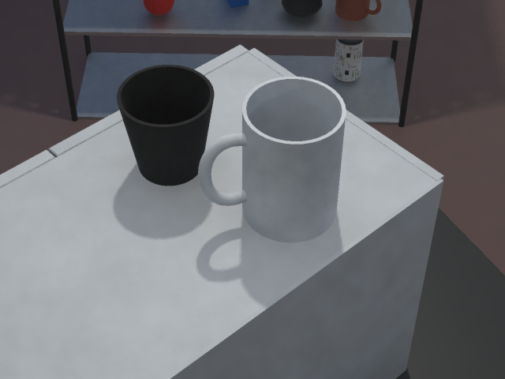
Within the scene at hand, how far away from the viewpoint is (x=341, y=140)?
742 mm

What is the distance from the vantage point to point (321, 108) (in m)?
0.78

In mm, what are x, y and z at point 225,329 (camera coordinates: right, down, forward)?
(-20, 102, 728)

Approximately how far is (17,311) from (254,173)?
0.20 meters

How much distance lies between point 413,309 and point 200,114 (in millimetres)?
311

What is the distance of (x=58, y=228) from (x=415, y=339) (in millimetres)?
439

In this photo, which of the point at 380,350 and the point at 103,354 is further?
the point at 380,350

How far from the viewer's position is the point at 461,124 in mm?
2402

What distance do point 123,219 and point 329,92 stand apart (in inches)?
7.68

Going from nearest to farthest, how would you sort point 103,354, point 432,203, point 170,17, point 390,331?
point 103,354, point 432,203, point 390,331, point 170,17

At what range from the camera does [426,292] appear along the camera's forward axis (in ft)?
3.63

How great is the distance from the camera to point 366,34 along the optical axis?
2.22 m

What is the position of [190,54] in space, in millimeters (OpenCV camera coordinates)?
(-159, -346, 2572)

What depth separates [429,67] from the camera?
2556mm

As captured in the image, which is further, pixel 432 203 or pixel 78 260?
pixel 432 203

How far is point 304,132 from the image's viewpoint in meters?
0.80

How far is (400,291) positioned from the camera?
906 mm
